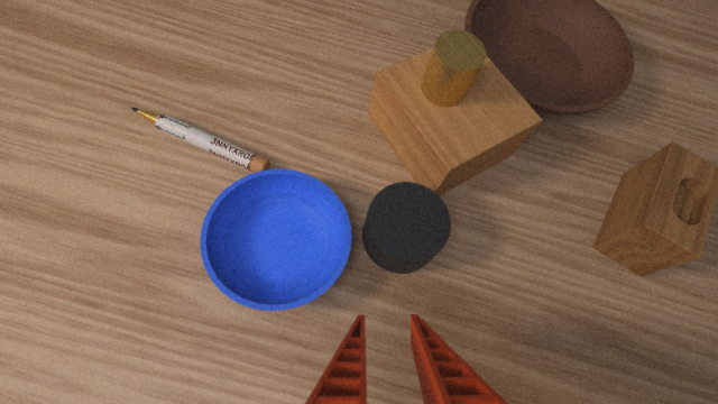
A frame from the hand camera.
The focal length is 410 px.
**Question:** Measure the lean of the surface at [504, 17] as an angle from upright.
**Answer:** 51 degrees

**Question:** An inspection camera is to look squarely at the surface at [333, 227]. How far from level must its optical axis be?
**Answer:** 39 degrees

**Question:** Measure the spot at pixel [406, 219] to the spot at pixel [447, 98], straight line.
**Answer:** 72 millimetres

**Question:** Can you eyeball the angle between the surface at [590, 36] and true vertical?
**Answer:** 44 degrees

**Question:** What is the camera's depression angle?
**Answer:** 66 degrees

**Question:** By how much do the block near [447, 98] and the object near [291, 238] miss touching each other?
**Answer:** 54 millimetres

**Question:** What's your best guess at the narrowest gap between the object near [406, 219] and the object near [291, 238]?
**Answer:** 8 millimetres

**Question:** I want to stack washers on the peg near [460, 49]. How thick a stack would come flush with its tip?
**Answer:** 31 millimetres

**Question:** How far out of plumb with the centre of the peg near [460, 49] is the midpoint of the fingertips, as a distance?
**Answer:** 146 millimetres

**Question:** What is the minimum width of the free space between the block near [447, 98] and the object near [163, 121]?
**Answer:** 75 millimetres

